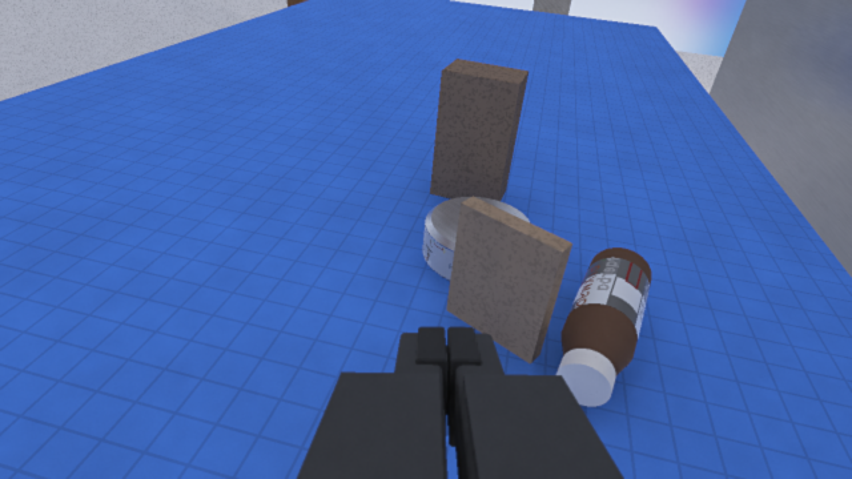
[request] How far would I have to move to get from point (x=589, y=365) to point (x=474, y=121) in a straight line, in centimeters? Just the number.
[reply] 24.1
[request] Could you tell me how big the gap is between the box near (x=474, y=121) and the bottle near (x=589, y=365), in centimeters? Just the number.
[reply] 11.9
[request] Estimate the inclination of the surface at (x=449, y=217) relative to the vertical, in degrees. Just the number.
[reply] 90
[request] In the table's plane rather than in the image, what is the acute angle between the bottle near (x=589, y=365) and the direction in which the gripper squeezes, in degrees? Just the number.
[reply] 63
